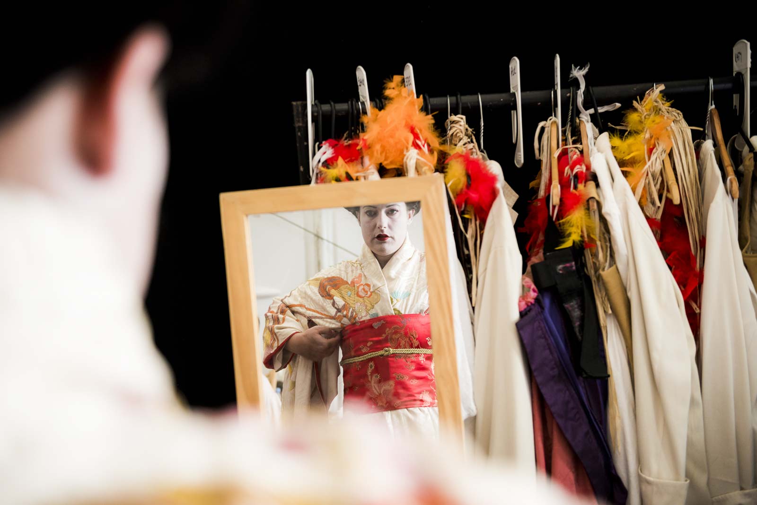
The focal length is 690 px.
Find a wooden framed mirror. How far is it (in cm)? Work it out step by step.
Position in the image: (345, 288)
Edge pixels: (223, 222), (454, 343)
Apparent size = √((454 - 223)² + (343 - 222)²) = 261 px
Actual size ≈ 55.4 cm
Depth = focal length · actual size / apparent size = 690 · 55.4 / 261 = 146.5 cm
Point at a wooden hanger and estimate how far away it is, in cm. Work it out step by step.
Position in the image: (725, 155)
Edge pixels: (711, 107), (736, 199)
Apparent size = √((736 - 711)² + (199 - 107)²) = 95 px
Actual size ≈ 23.4 cm
Depth = focal length · actual size / apparent size = 690 · 23.4 / 95 = 170.0 cm
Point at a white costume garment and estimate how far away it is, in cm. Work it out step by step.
Position in the image: (501, 348)
Edge pixels: (499, 194), (513, 463)
Apparent size = √((513 - 499)² + (463 - 194)²) = 269 px
Actual size ≈ 62.3 cm
Depth = focal length · actual size / apparent size = 690 · 62.3 / 269 = 159.8 cm
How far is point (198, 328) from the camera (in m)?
1.88
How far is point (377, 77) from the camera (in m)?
2.04
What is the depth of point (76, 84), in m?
0.76
